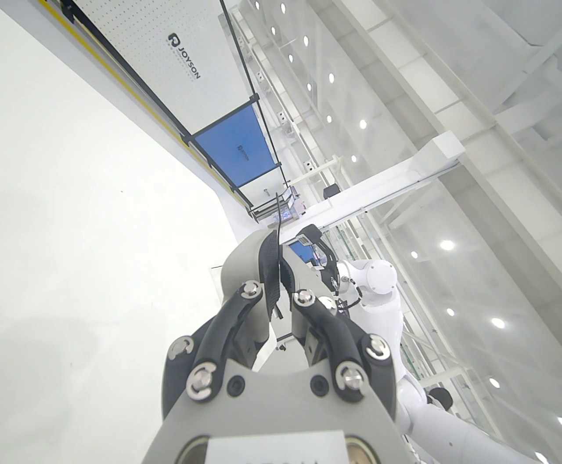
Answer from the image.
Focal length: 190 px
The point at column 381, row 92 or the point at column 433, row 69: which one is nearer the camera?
point at column 433, row 69
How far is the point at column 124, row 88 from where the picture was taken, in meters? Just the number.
1.51
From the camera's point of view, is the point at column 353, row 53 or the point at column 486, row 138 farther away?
point at column 353, row 53
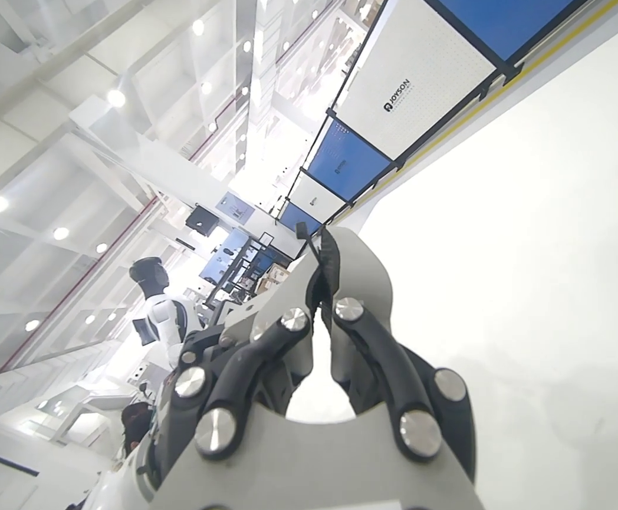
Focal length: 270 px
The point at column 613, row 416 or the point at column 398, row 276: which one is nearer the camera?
point at column 613, row 416
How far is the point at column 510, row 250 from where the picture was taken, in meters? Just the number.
0.22
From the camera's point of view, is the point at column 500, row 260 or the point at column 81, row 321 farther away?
point at column 81, row 321
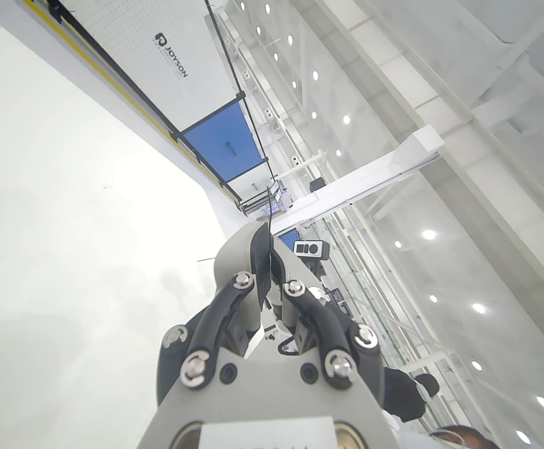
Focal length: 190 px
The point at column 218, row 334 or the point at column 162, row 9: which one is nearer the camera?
point at column 218, row 334
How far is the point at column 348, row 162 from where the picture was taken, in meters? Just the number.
4.01
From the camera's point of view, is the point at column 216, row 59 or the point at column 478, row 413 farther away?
point at column 478, row 413
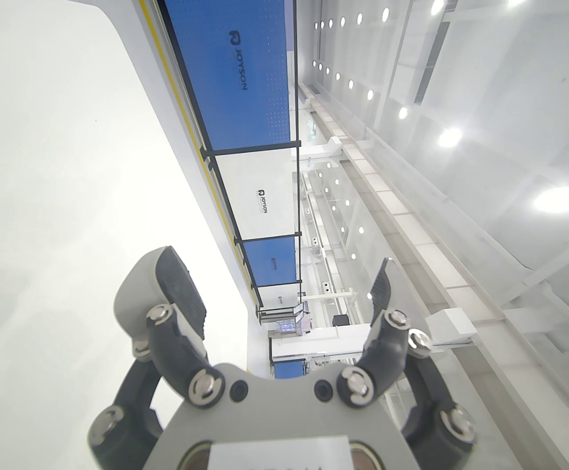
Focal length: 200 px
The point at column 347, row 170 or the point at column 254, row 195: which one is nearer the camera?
point at column 254, row 195
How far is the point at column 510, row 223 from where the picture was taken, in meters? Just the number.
2.22
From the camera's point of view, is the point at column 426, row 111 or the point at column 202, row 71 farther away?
point at column 426, row 111
